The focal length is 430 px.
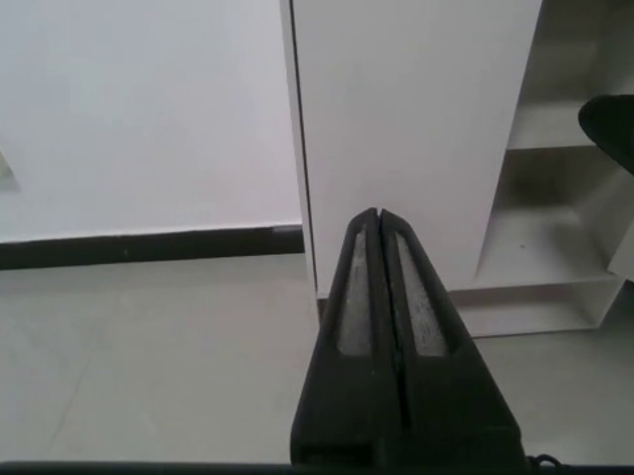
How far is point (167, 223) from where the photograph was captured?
2.517 feet

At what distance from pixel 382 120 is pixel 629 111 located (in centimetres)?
20.9

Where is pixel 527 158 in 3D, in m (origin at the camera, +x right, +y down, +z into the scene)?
(0.371, -0.139, 0.737)

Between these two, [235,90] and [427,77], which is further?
[235,90]

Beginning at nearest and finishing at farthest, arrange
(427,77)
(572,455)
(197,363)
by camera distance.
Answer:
1. (427,77)
2. (572,455)
3. (197,363)

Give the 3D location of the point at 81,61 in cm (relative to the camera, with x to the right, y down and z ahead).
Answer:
(-32.4, -24.3, 61.2)

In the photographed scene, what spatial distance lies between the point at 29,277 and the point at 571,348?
926 mm

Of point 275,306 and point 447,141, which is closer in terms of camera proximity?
point 447,141

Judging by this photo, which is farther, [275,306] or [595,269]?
[275,306]

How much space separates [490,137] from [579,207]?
1.020 feet

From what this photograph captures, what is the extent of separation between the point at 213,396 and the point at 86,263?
1.214 ft

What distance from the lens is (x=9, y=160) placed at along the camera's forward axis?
0.69m

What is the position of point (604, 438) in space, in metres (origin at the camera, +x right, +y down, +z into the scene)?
(0.380, 0.267, 0.539)

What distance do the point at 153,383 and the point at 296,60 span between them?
493 millimetres

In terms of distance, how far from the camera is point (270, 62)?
61.3 cm

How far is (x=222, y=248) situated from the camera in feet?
2.59

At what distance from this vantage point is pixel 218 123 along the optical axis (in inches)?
26.16

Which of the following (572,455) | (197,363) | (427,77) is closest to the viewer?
(427,77)

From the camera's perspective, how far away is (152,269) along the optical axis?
31.12 inches

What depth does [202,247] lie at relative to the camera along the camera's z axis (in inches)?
30.91

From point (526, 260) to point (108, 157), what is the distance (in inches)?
25.68

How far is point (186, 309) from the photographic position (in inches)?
28.47

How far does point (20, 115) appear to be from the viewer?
25.77 inches
